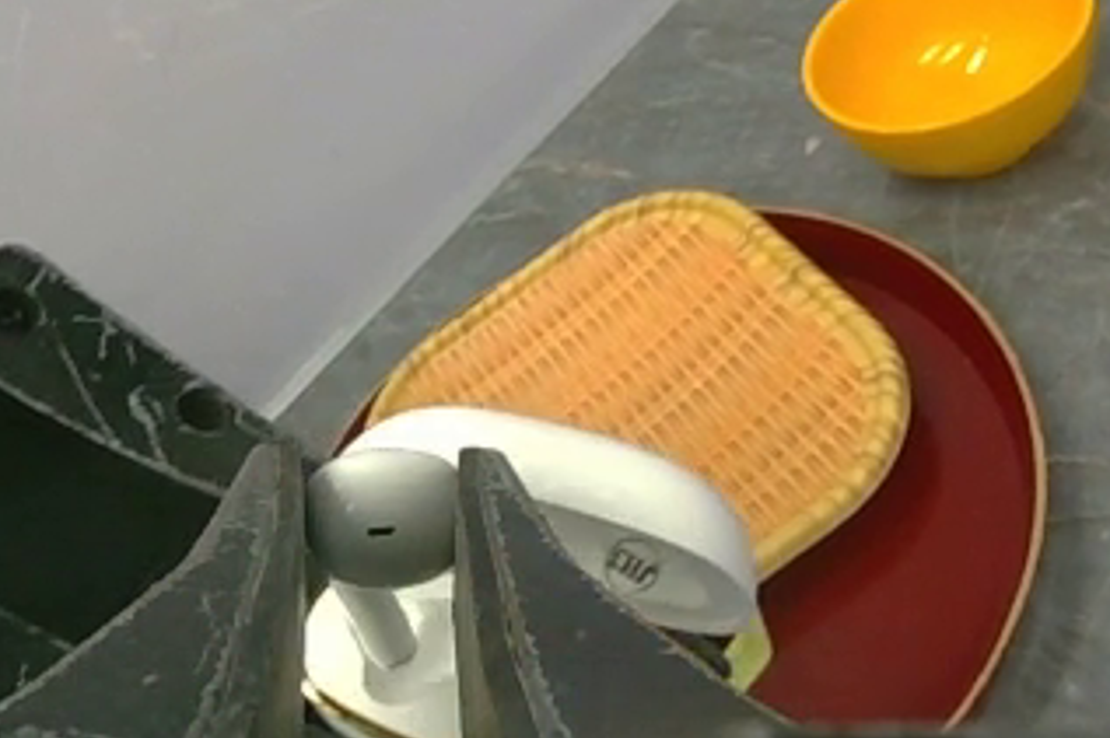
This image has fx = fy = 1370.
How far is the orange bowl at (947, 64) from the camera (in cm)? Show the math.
Physical span ≈ 11.0 cm
Opposite edges: (807, 55), (1090, 55)
Apparent span = 1090 - 807 = 283 px
Distance = focal length × physical span / apparent span = 1370 × 11.0 / 283 = 53.3 cm
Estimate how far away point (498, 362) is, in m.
0.595
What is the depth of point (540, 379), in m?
0.582
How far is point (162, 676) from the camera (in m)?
0.087
